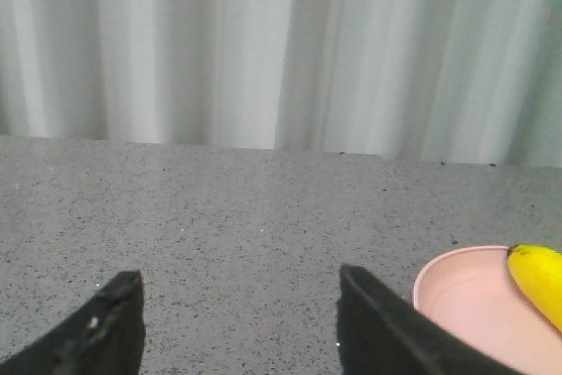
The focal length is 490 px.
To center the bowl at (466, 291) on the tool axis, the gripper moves 18 cm right and 15 cm down.
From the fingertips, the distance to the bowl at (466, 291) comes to 34 cm.
